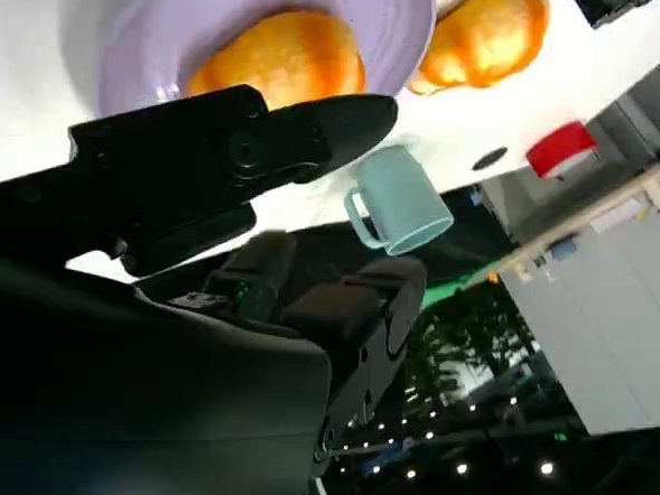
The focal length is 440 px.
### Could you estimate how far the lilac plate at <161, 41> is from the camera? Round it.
0.22 m.

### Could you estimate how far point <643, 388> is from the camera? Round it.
2.18 m.

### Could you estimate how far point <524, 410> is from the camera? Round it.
3.89 m.

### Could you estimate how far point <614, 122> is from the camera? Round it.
1.80 m.

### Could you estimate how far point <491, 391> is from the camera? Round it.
4.02 m.

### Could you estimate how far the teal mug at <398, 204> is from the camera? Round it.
0.43 m.

